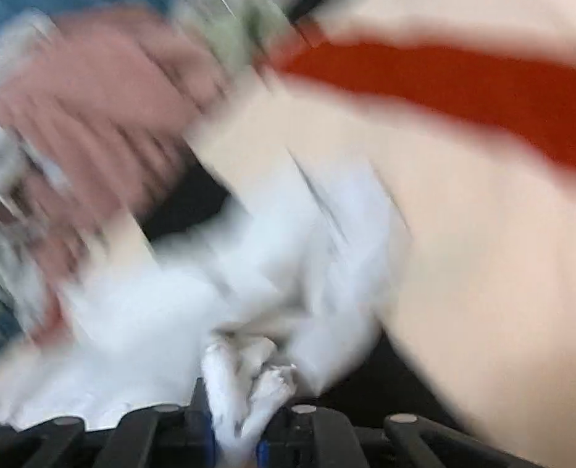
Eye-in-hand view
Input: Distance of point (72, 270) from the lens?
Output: About 957 mm.
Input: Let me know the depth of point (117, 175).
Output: About 818 mm.
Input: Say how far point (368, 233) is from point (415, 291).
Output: About 43 mm.
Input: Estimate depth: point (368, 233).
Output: About 235 mm.
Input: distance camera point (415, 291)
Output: About 206 mm.
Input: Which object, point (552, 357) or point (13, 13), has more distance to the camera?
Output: Point (13, 13).
